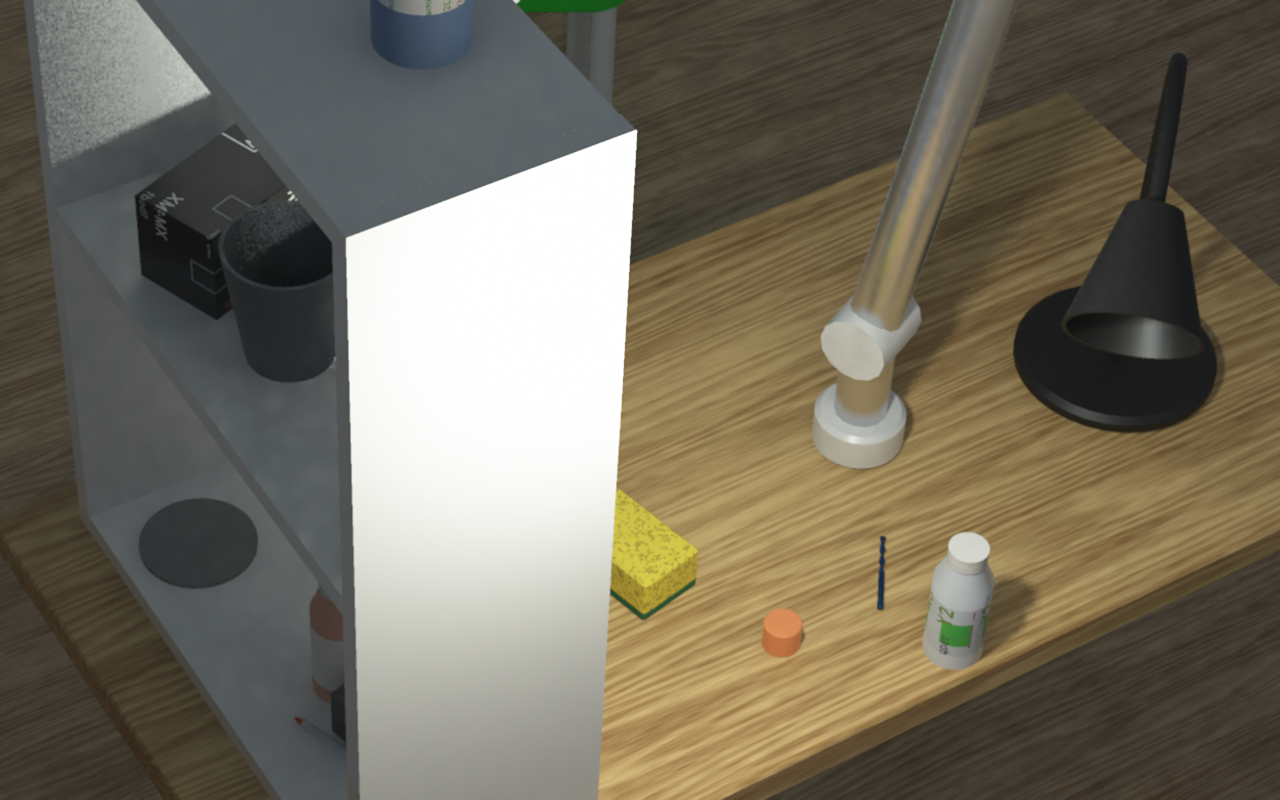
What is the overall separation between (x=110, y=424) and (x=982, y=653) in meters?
0.672

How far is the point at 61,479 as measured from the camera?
3680mm

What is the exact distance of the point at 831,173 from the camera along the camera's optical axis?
13.480 ft

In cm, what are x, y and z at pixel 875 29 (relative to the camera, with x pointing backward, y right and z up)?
(-431.7, 30.8, 48.5)

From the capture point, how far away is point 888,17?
14.227 ft

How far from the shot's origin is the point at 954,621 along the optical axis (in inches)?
95.14

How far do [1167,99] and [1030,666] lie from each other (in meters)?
0.470

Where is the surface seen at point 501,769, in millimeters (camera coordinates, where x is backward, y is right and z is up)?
(-2224, -93, -249)

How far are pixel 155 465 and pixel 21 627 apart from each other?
3.535ft

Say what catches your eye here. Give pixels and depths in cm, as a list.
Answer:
- coaster [198, 543]: 248.1 cm

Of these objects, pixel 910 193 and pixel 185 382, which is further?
pixel 910 193

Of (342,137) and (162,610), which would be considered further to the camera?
(162,610)

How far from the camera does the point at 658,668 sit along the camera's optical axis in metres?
2.442

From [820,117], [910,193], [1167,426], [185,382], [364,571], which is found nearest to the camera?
[364,571]

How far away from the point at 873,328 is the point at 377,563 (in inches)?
24.30

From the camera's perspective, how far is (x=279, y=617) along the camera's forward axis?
2438 mm

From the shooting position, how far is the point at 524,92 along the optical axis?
1903mm

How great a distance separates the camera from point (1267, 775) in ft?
11.338
